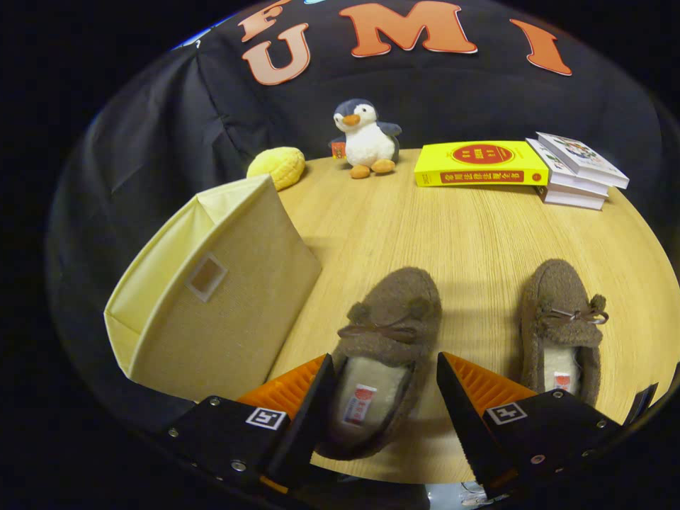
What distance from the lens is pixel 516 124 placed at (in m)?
0.410

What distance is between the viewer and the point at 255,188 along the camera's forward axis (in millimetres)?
217

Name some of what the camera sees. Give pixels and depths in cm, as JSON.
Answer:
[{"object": "box", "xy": [207, 298], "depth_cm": 17.8}]

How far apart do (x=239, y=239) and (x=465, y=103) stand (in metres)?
0.677

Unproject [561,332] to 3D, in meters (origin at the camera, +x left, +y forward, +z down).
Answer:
(-0.175, 0.113, 0.072)

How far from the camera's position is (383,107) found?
0.569m

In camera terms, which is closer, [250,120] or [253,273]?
[253,273]

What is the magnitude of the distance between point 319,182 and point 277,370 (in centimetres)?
49.6

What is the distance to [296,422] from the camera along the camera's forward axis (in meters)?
0.068

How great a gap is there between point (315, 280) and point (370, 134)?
38.7 cm

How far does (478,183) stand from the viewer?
14.23 inches

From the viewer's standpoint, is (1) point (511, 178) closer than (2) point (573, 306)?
No

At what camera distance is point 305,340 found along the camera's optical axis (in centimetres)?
27.5

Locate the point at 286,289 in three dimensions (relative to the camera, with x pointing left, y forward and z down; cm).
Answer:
(6.8, 28.2, 4.8)

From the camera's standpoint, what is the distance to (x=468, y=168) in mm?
352

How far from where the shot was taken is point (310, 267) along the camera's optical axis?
32.8cm

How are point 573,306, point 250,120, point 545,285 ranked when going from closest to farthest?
point 573,306
point 545,285
point 250,120

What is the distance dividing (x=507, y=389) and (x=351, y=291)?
0.247 metres
